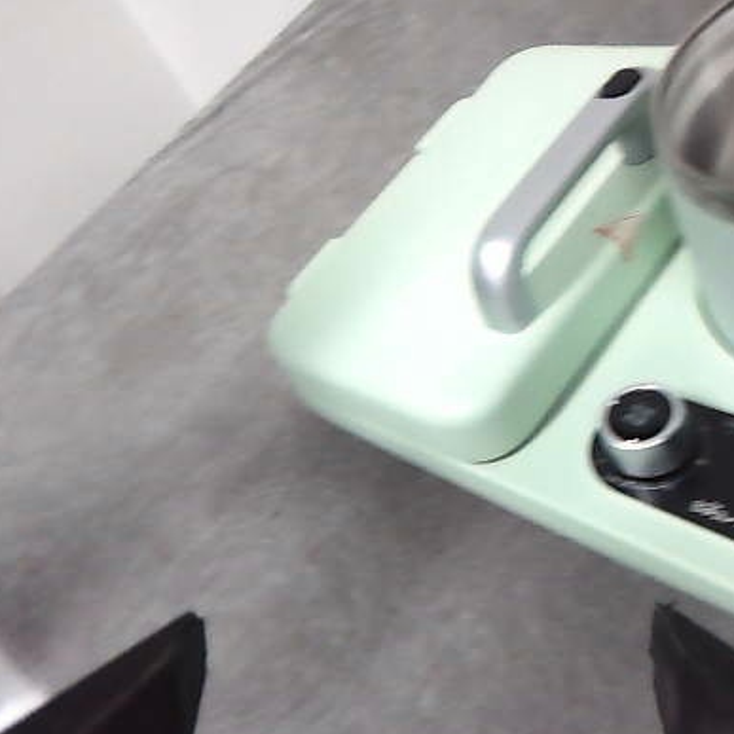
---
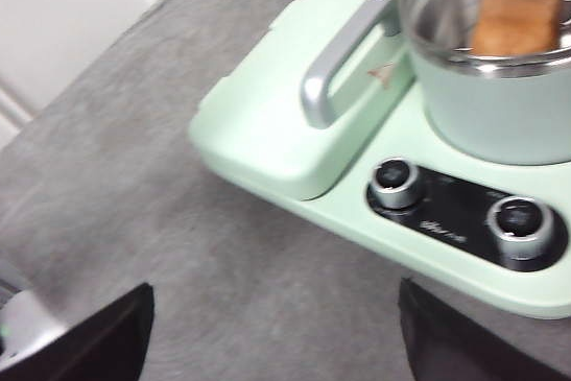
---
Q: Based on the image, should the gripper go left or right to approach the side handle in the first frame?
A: Right
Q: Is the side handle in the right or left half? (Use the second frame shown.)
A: Right
